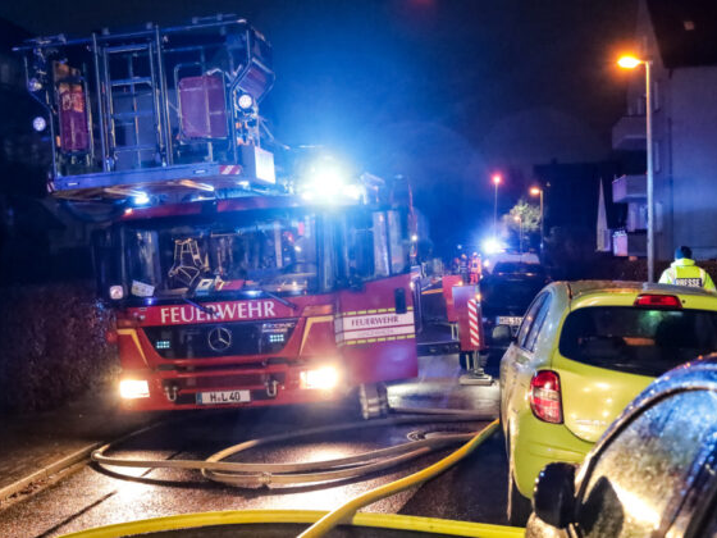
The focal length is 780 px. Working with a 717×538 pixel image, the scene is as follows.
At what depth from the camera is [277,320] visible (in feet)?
28.1

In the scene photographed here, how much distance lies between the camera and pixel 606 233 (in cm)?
5116

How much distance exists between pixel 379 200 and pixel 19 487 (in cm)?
601

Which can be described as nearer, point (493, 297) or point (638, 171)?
point (493, 297)

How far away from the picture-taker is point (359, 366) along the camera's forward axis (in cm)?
916

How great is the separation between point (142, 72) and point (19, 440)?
439 cm

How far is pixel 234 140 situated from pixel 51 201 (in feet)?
64.1

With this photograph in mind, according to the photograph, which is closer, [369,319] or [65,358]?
[369,319]

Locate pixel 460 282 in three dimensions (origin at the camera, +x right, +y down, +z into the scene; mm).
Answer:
(1565, 207, 11919)

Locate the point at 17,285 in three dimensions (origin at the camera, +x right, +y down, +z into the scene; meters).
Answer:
(-4.76, 0.22, 10.84)

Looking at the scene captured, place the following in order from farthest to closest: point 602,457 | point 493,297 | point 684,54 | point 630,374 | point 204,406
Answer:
point 684,54 → point 493,297 → point 204,406 → point 630,374 → point 602,457

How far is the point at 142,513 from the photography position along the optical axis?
6.21 m

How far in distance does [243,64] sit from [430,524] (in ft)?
19.0

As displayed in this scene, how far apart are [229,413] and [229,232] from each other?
2910mm

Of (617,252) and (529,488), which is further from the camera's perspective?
(617,252)

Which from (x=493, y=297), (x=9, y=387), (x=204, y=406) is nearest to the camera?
(x=204, y=406)

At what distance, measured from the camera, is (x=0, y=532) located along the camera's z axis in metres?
5.99

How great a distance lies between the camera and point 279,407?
35.4 feet

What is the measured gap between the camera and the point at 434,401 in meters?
10.4

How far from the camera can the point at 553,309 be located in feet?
17.0

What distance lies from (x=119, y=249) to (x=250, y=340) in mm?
1777

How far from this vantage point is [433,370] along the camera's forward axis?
13.5 m

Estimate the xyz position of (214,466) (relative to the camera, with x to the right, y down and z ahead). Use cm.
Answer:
(-128, 176, 690)
